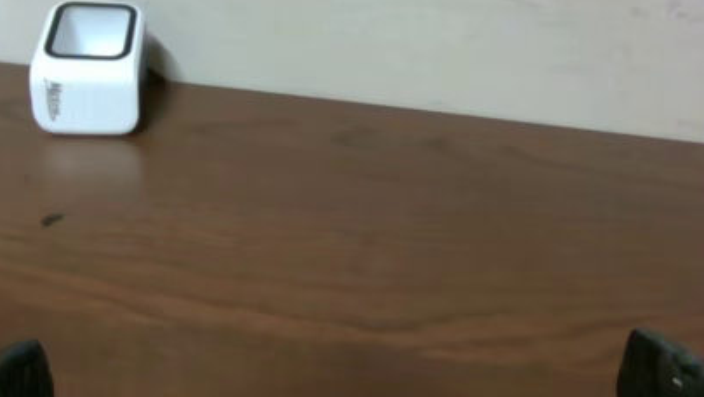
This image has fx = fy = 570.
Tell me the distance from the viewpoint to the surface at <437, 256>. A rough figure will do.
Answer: 40 centimetres.
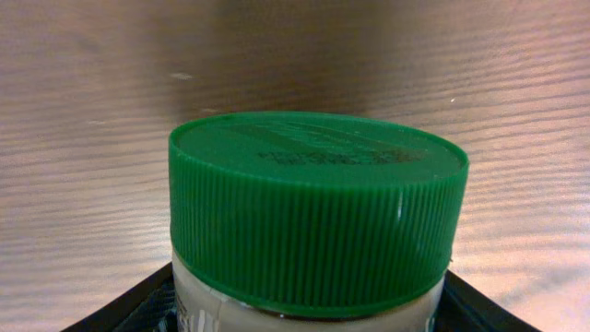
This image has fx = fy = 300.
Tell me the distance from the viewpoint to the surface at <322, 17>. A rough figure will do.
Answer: 12 centimetres.
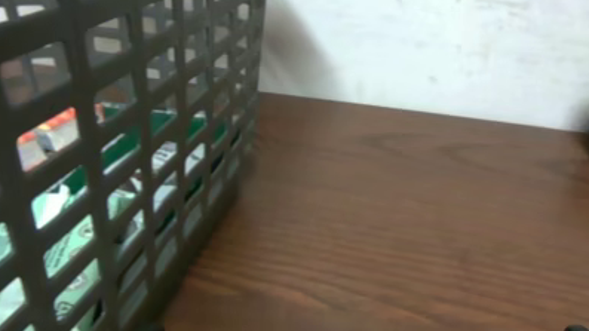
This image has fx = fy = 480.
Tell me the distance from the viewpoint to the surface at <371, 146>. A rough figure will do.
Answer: 51 centimetres.
